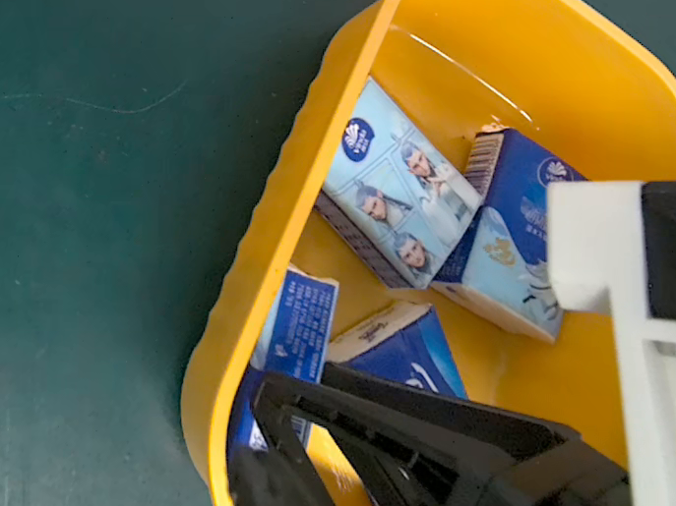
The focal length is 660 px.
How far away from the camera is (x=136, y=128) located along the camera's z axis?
27.4 cm

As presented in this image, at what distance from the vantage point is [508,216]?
339 mm

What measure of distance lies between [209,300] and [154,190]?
0.050 meters

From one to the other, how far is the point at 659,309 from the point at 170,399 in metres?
0.173

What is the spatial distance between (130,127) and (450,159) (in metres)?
0.158

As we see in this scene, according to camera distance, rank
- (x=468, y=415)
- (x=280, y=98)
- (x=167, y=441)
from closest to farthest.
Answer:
1. (x=468, y=415)
2. (x=167, y=441)
3. (x=280, y=98)

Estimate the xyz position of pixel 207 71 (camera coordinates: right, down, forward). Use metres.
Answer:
(-0.056, -0.075, 0.291)

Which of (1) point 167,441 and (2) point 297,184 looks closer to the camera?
(2) point 297,184

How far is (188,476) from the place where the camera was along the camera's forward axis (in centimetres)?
29.0

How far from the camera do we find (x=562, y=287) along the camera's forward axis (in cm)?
20.8

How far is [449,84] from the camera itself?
1.161 feet

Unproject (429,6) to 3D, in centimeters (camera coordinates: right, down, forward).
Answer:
(4.0, -10.6, 32.2)

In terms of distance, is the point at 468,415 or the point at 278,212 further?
the point at 278,212

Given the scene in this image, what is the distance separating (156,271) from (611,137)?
0.214 m

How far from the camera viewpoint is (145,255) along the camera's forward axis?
10.93 inches

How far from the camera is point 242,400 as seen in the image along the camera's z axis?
0.838ft

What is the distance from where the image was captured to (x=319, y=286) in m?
0.274

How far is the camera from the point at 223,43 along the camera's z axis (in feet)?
0.968

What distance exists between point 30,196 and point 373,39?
5.78 inches

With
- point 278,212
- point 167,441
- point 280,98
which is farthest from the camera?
point 280,98

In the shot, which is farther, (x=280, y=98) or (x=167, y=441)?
(x=280, y=98)

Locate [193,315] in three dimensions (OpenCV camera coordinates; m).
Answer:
(-0.061, 0.026, 0.289)

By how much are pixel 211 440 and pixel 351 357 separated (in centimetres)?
8.8
